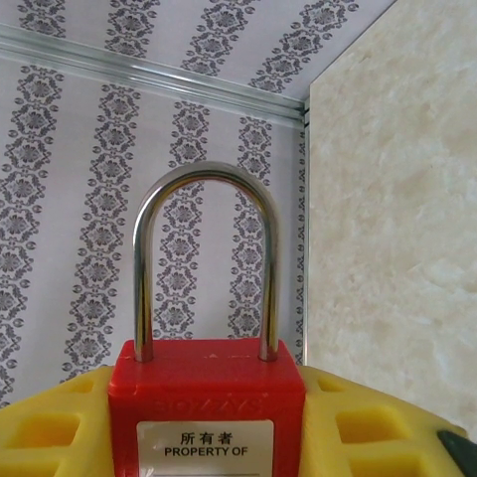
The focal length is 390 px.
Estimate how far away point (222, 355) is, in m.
0.09
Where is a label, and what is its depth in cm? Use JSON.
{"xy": [186, 447], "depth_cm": 7.7}
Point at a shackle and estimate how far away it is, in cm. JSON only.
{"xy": [199, 171], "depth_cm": 7.8}
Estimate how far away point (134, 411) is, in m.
0.07
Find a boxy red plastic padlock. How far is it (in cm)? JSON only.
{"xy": [202, 406], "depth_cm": 7.5}
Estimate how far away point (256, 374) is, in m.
0.08
